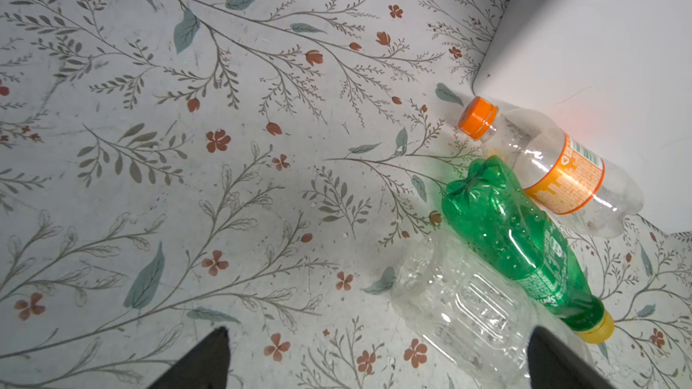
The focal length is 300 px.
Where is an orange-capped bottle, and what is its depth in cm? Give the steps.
Pixel: (587, 190)
Endpoints: (466, 108), (623, 218)
Size in the image = sqrt((623 - 466)^2 + (218 - 108)^2) = 192 px
Real size ≈ 15.0 cm
Depth = focal length * real size / size in the image = 300 * 15.0 / 192 = 23.4 cm
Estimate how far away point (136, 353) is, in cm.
16.4
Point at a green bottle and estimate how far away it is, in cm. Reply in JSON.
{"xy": [512, 234], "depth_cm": 21.0}
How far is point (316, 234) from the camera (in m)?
0.215
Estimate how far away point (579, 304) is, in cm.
22.3
